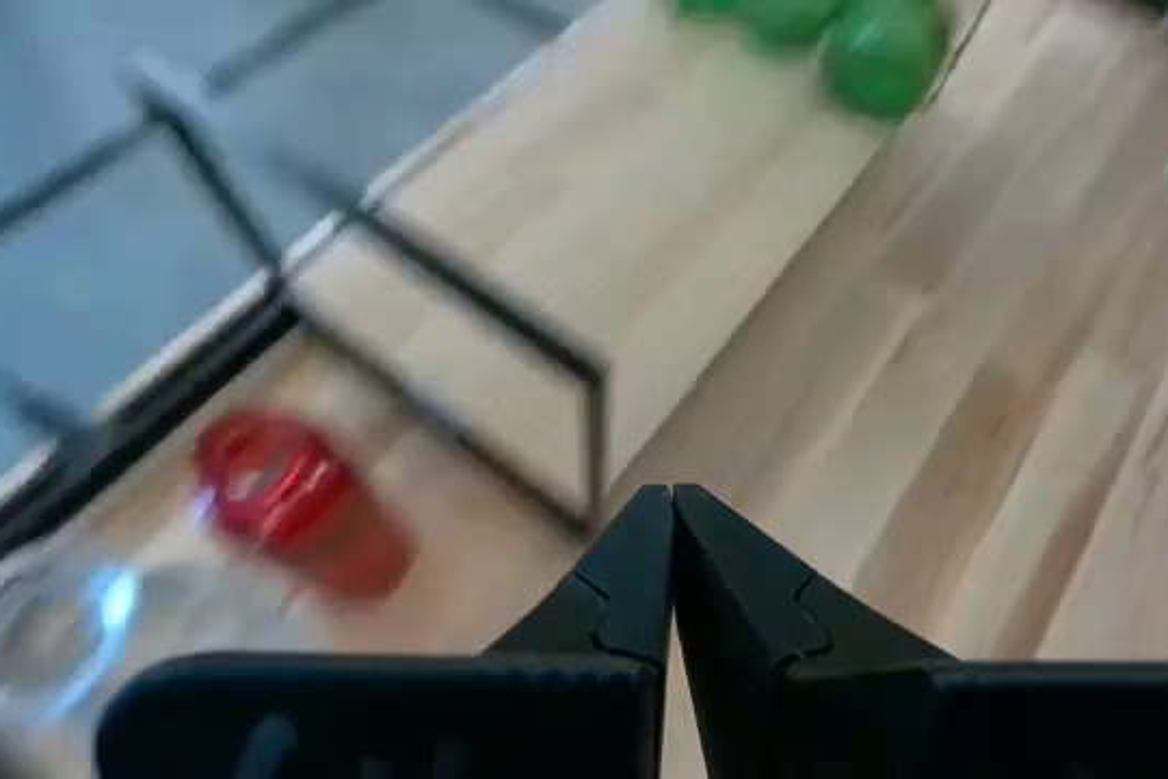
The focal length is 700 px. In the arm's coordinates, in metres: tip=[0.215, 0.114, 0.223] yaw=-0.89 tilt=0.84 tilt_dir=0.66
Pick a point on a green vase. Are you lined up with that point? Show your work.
Green vase: at (885, 42)
Where the gripper would land, going straight down: (629, 684)
Offset right in the image ~ 0.146 m
Offset up in the image ~ 0.328 m
Image right, in the arm's axes = (cos(yaw), sin(yaw)) = (cos(-0.89), sin(-0.89)) = (0.629, -0.777)
Image up, in the arm's axes = (-sin(yaw), cos(yaw)) = (0.777, 0.629)
Move = offset right * image right + offset up * image up = 0.146 * (0.629, -0.777) + 0.328 * (0.777, 0.629) = (0.347, 0.093) m
Goal = tip + move = (0.215, 0.114) + (0.347, 0.093) = (0.562, 0.207) m
Length of the move = sqrt(0.347**2 + 0.093**2) = 0.359 m
Lined up (within 0.02 m)? 0.359 >= 0.02, so no
